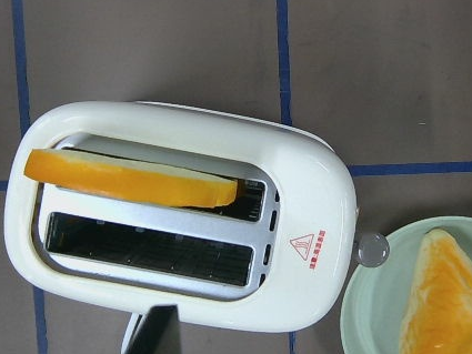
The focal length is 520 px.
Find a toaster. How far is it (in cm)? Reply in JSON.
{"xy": [259, 264], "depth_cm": 32.6}
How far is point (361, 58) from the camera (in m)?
0.48
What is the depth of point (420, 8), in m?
0.47
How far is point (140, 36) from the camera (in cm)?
47.7
